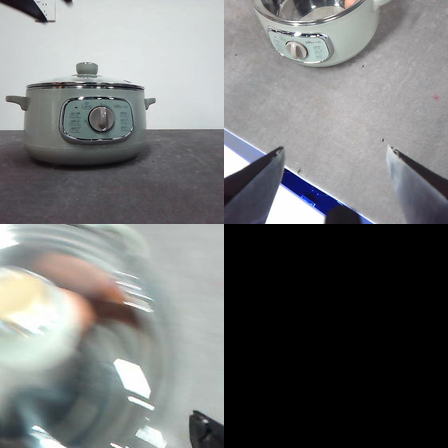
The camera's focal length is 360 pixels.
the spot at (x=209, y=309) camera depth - 48 cm
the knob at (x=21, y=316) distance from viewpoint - 22 cm
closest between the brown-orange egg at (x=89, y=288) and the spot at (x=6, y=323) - the spot at (x=6, y=323)
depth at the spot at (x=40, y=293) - 23 cm
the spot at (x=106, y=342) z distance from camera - 37 cm
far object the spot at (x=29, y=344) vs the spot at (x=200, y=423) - the spot at (x=29, y=344)
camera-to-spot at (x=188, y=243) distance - 53 cm
